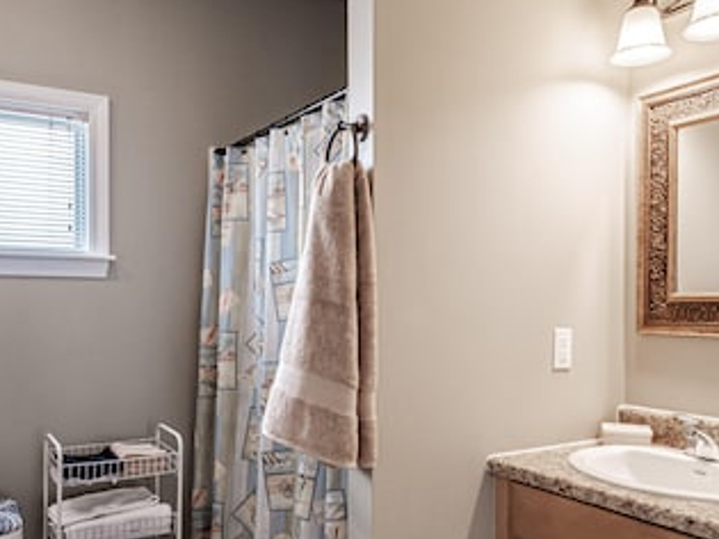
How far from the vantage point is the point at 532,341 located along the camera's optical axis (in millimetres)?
1953

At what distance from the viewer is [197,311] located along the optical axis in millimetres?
2803

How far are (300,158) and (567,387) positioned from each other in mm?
1084

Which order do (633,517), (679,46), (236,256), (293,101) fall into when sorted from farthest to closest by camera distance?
(293,101), (236,256), (679,46), (633,517)

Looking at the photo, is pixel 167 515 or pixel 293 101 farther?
pixel 293 101

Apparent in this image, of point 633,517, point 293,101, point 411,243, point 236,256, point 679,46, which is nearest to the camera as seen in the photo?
point 633,517

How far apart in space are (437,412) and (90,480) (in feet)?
4.02

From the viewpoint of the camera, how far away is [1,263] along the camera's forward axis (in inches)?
94.7

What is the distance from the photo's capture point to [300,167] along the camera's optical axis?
2.25 meters

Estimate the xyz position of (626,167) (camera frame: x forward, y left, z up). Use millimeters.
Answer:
(2170, -804, 301)

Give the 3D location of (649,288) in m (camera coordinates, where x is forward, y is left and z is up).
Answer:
(2.08, -0.85, -0.06)

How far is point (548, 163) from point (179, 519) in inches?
66.4

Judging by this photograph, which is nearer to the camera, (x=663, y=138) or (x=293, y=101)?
(x=663, y=138)

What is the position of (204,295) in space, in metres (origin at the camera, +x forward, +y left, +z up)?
(2.73, 0.62, -0.11)

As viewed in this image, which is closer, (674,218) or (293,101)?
(674,218)

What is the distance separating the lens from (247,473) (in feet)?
8.16

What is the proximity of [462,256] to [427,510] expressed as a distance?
66 centimetres

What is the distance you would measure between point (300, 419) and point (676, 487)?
984 mm

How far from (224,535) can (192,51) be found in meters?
1.94

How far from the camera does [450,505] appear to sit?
5.80 ft

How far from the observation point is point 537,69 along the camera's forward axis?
1984 mm

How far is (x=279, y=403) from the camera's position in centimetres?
169

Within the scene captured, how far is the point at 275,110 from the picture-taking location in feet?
10.0
